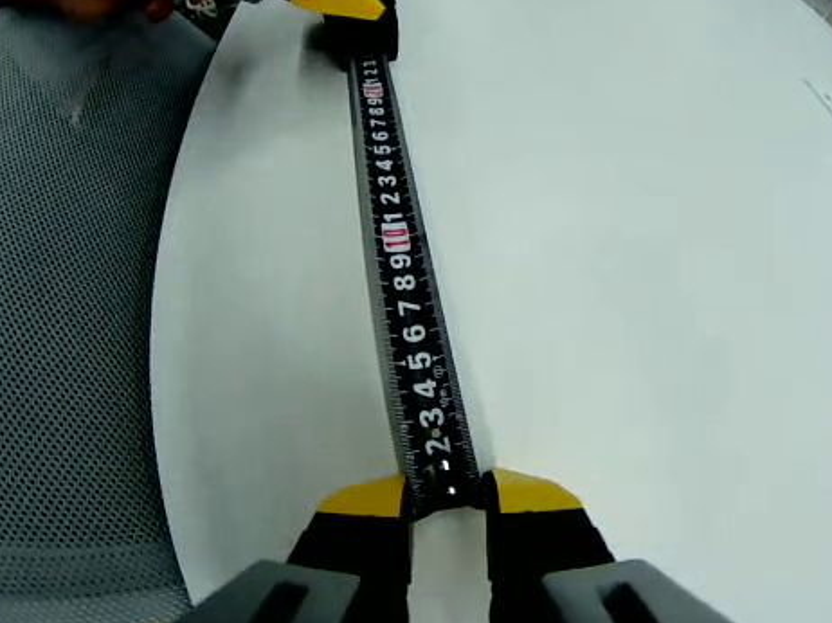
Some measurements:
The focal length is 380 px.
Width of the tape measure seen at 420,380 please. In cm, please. 2.4 centimetres
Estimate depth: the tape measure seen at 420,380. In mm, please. 127 millimetres
